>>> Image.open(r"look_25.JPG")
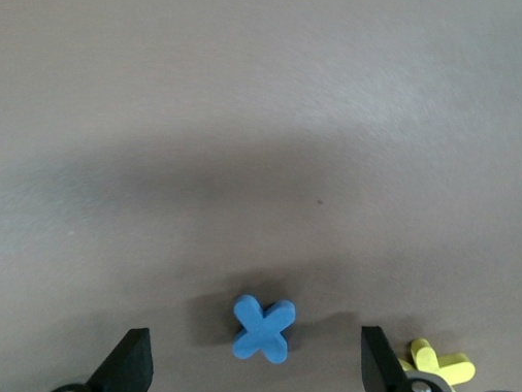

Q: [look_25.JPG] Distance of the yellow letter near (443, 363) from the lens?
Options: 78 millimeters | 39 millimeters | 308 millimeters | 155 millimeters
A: 155 millimeters
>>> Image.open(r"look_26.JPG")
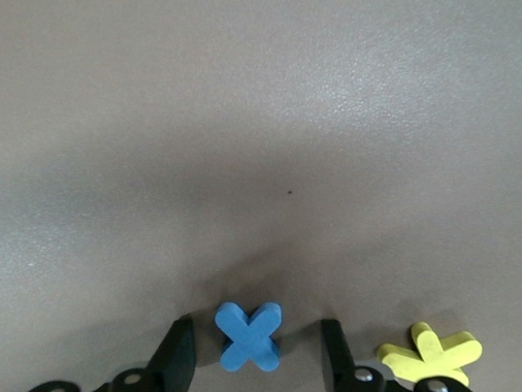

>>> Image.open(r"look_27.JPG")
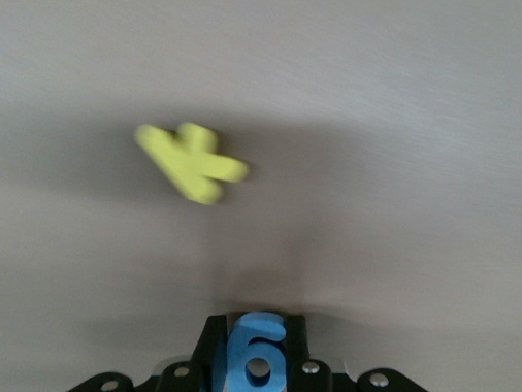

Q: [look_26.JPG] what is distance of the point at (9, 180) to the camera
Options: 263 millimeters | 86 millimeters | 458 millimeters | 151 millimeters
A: 151 millimeters
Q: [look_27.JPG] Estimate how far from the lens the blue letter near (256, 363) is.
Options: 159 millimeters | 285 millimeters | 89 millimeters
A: 159 millimeters
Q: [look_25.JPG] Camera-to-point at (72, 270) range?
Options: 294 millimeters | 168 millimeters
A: 168 millimeters
